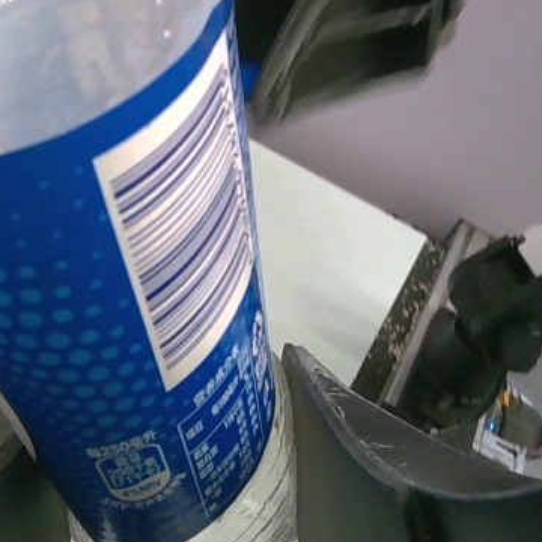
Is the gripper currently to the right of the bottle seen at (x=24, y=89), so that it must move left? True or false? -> true
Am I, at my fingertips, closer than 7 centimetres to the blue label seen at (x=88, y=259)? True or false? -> false
